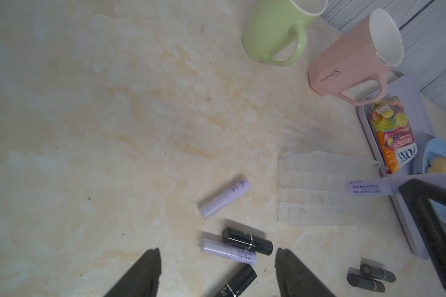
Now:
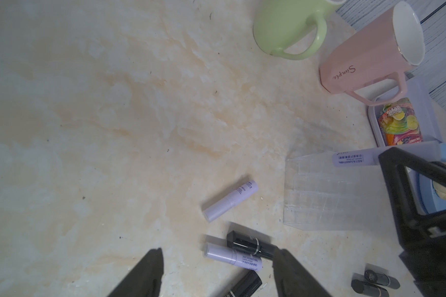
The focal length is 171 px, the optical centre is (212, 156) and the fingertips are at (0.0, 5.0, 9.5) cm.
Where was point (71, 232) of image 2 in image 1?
[79, 230]
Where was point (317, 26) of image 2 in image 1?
[298, 35]
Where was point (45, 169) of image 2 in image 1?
[55, 173]
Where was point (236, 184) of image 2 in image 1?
[230, 183]
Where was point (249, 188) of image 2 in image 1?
[242, 187]
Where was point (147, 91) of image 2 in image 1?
[145, 100]
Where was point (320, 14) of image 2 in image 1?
[300, 25]
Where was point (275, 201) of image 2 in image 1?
[268, 198]
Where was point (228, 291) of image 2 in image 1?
[225, 284]
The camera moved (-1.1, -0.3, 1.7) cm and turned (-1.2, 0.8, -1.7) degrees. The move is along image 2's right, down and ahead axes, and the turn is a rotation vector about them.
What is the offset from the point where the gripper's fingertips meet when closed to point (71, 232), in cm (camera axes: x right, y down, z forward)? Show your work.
In image 1: (79, 230)
Lens distortion: small
With the camera's turn undone = (79, 230) rotated by (1.2, -0.8, 1.7) degrees = (74, 223)
Disparity in y = 223 - 232 = -9 px, too small to triangulate
Estimated depth: about 16.5 cm
Right of the camera: about -13.7 cm
Down from the camera: about 6.8 cm
From the fingertips = (right, down, depth) - fingertips = (-13.7, 6.8, 16.5) - (0.0, 5.0, 9.5) = (-13.7, 1.8, 7.0) cm
Would closing now pinch that exact spot? no
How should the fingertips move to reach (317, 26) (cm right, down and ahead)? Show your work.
In image 1: (298, 35)
Lens distortion: small
With the camera's turn undone = (298, 35) rotated by (1.2, -0.8, 1.7) degrees = (300, 33)
Disparity in x = 300 - 317 = -17 px
Pixels from centre = 300 - 212 = 88 px
Depth = (focal length * move right - pixels from centre * move ahead) / disparity = (171 * (-1.1) - 88 * 1.7) / (-17) = (-188.1 - 149.6) / (-17) = -337.7 / (-17) = 19.9 cm
Right of the camera: about 12.2 cm
Down from the camera: about -14.3 cm
From the fingertips = (right, down, depth) - fingertips = (12.2, -14.3, 19.9) - (0.0, 5.0, 9.5) = (12.2, -19.3, 10.4) cm
Would closing now pinch that exact spot? no
